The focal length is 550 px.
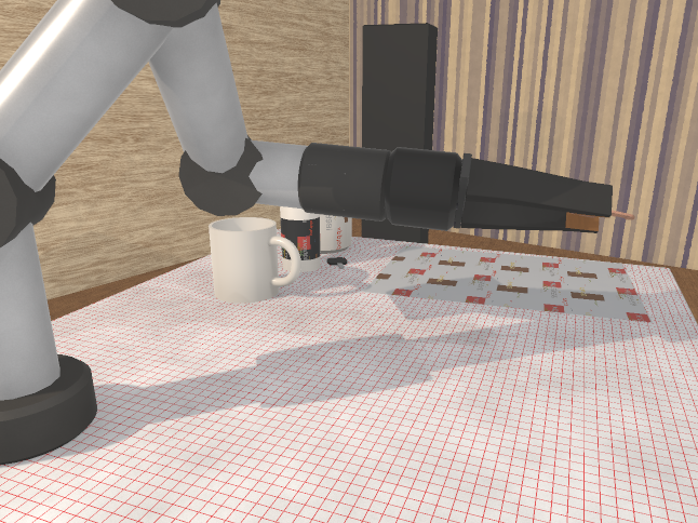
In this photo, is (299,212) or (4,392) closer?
(4,392)

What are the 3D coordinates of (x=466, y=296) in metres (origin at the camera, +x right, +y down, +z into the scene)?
(0.129, 0.039, 0.603)

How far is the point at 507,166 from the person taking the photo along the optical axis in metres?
0.397

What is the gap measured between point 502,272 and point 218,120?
0.426m

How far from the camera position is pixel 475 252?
776 mm

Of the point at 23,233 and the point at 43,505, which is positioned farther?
the point at 23,233

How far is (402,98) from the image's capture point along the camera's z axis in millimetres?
2057

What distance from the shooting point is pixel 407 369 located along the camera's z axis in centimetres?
44.2

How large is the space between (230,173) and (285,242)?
0.155 metres

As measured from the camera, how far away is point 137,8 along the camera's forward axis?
283 mm

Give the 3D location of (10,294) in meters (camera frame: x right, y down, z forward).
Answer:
(-0.194, 0.019, 0.323)

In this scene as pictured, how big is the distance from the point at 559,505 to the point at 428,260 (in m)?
0.464

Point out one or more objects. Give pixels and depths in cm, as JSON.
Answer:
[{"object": "mug", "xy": [249, 259], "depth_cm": 57.5}]

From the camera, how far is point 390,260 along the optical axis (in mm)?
735

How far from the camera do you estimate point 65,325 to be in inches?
20.92

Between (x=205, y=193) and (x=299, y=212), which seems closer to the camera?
(x=205, y=193)

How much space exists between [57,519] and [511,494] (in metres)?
0.241

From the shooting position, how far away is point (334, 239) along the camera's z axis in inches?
29.99
